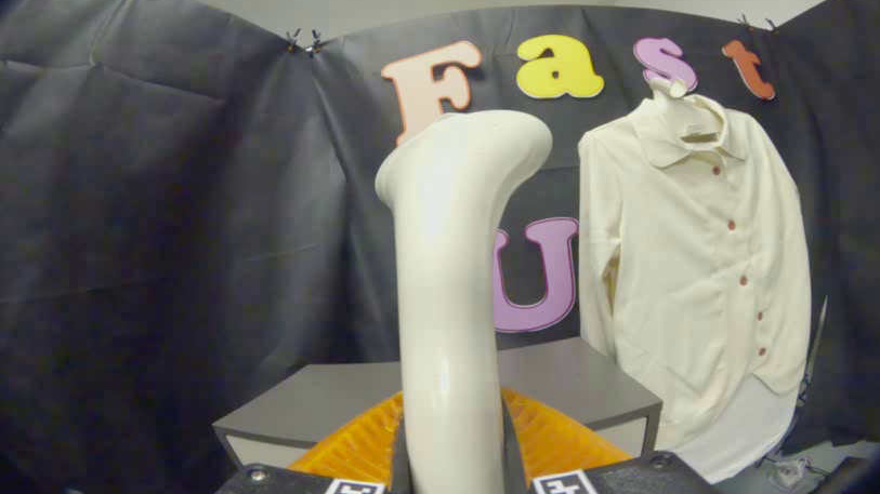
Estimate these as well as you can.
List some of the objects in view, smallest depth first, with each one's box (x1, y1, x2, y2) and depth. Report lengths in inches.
1. white button-up shirt: [578, 95, 811, 449]; 17.0 in
2. purple letter U: [491, 217, 579, 333]; 31.1 in
3. purple letter S: [633, 38, 698, 90]; 32.0 in
4. yellow letter A: [516, 35, 604, 99]; 32.7 in

